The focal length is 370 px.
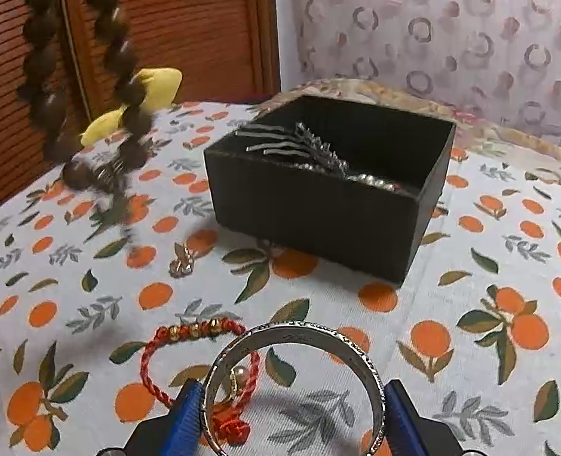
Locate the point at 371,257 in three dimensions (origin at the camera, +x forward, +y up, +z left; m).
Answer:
(0.194, -0.015, -0.049)

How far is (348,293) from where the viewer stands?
19.3 centimetres

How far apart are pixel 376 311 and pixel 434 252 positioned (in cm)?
6.4

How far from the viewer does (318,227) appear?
20.3 cm

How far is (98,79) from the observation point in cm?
80.5

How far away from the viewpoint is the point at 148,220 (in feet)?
0.873

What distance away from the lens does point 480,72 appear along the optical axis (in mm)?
1666

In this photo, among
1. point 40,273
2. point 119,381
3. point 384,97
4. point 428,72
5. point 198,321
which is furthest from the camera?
point 428,72

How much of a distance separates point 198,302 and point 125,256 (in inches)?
2.98

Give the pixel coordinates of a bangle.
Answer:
[296, 401]

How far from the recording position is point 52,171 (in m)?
0.381

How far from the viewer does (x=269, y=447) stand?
0.127m

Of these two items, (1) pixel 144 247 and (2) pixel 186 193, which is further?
(2) pixel 186 193

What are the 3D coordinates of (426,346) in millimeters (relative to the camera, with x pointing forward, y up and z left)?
(160, -55, -70)

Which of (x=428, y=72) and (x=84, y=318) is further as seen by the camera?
(x=428, y=72)

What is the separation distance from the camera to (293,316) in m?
0.183

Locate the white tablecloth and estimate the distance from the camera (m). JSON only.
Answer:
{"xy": [505, 372], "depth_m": 0.143}

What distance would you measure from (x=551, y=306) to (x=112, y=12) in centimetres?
25.7

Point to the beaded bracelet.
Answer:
[69, 73]

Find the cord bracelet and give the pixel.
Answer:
[152, 366]

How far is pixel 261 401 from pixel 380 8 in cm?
218.2

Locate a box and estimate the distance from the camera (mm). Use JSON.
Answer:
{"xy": [325, 186], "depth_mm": 184}
